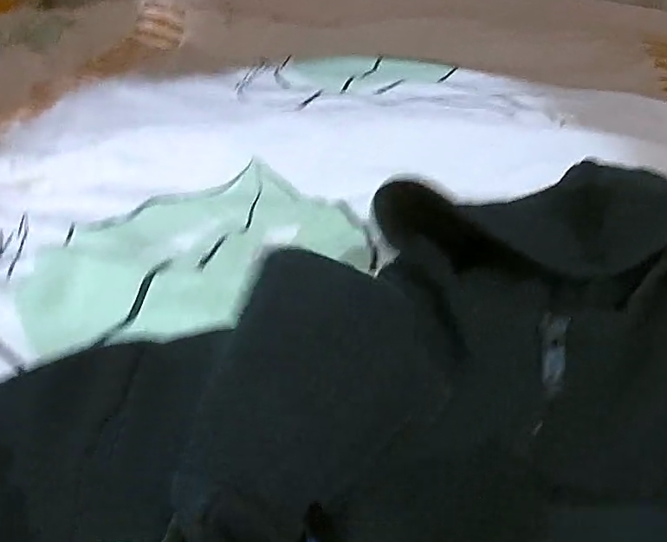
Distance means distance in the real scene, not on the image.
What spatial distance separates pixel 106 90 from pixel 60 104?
0.068 metres

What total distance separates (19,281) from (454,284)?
24.9 centimetres

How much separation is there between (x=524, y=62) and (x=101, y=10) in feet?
2.407

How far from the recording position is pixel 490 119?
1.784ft

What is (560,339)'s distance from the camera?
252 millimetres

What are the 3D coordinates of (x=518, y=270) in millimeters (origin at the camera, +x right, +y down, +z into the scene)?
(88, -2, 302)

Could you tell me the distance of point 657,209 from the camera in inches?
12.02

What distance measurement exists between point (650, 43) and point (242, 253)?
739 mm

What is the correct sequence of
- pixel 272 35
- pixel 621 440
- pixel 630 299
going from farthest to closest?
pixel 272 35, pixel 630 299, pixel 621 440

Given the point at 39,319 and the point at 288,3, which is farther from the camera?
the point at 288,3

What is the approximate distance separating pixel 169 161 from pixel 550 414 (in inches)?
15.47

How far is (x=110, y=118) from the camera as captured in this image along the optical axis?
673 millimetres

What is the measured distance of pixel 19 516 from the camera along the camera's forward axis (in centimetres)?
17.0

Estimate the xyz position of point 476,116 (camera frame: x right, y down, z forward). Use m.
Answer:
(0.127, -0.138, 0.555)

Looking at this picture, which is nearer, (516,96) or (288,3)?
(516,96)

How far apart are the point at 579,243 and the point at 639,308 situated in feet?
0.190

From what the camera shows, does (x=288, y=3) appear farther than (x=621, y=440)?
Yes

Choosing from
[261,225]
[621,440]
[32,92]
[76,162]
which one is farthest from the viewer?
[32,92]

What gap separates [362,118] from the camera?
22.40 inches

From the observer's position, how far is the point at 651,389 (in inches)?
9.09

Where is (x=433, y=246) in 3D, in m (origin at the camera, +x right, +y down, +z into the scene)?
(0.048, -0.013, 0.311)

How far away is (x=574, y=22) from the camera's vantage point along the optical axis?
34.48 inches

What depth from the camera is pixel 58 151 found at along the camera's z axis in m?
0.584
